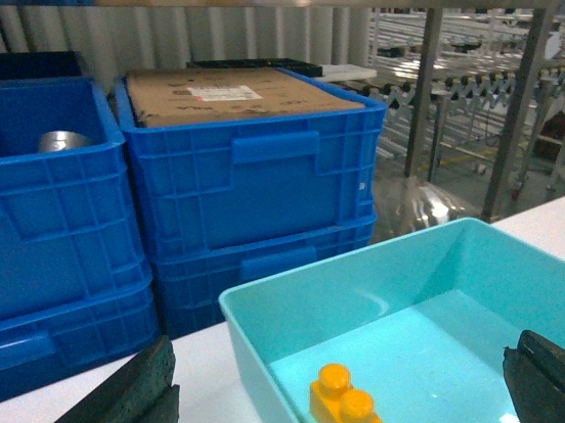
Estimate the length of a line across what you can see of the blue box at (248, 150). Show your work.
Physical size ≈ 30.8 cm
Edge pixels: (134, 172), (382, 126)
Size in the image = √((382 − 134)² + (172 − 126)²) = 252 px
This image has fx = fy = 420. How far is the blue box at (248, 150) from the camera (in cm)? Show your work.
Depth = focal length × physical size ÷ size in the image = 420 × 30.8 ÷ 252 = 51.3 cm
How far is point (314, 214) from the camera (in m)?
0.557
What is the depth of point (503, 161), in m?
1.205
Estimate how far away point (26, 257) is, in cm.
38.5
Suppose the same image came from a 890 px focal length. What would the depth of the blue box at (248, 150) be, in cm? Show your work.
Depth = focal length × physical size ÷ size in the image = 890 × 30.8 ÷ 252 = 108.8 cm
